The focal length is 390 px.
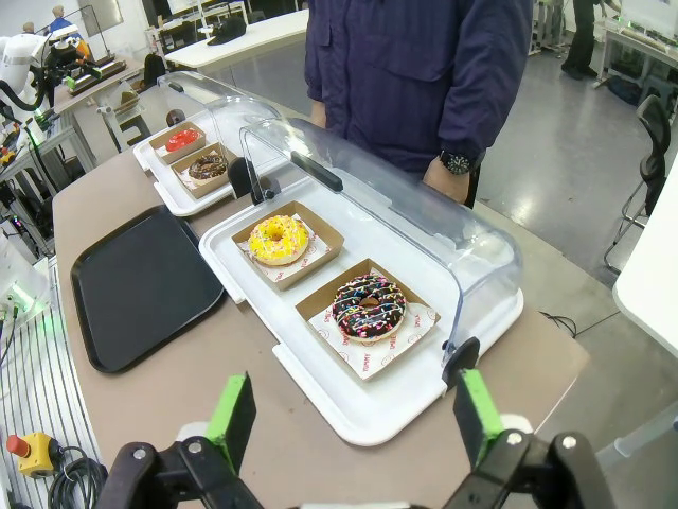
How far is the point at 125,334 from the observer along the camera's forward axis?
1.768 feet

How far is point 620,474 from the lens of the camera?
0.827m

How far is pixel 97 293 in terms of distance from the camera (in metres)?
0.612

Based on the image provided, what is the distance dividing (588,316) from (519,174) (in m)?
0.920

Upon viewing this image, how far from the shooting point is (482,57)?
0.473 m

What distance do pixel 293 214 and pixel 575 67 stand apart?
354.0 centimetres

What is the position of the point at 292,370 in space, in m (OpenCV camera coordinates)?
(-0.047, 0.122, 0.443)

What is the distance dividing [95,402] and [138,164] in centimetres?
66.7

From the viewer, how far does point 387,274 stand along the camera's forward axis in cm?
50.1

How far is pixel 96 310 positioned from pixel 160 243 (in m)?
0.172

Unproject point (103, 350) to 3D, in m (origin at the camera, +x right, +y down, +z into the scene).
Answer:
(-0.361, 0.132, 0.526)

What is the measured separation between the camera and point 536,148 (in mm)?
1962

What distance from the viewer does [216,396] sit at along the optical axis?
0.449 metres

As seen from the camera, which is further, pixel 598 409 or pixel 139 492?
pixel 598 409

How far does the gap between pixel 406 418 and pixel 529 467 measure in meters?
0.310

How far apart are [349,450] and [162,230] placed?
0.534 meters

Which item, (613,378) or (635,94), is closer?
(613,378)

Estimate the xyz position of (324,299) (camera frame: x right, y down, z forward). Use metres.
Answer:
(-0.011, 0.043, 0.500)

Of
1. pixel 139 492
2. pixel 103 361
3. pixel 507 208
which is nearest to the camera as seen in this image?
pixel 139 492

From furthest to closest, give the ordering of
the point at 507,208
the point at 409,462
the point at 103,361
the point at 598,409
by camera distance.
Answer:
1. the point at 507,208
2. the point at 598,409
3. the point at 103,361
4. the point at 409,462

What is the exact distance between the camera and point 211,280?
0.582m

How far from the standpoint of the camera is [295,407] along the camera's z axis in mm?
437

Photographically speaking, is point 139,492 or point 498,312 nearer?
point 139,492
